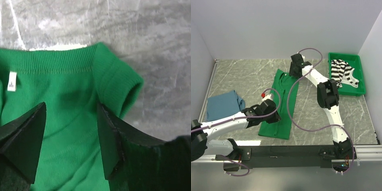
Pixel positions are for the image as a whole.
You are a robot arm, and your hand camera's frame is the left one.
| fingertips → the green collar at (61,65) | 1.6 in |
